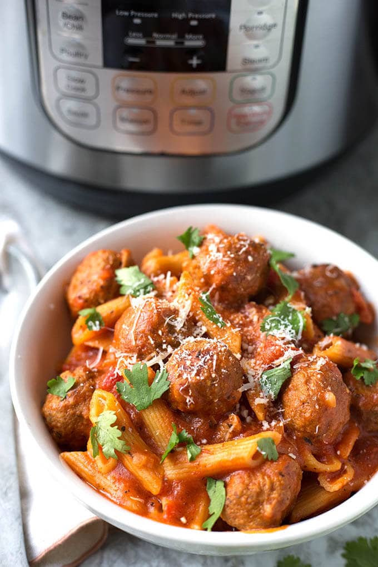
Question: how wide the fresh herb garnish near (142, 386) is?
Answer: 25 mm

Question: how wide the browned meatball near (316, 400) is?
Answer: 41 mm

Question: Between the fresh herb garnish near (142, 386) and the pot button near (192, 121), which is at greater depth?
Answer: the pot button

Question: Please, the length of the pot button near (192, 121)?
Answer: 25 mm

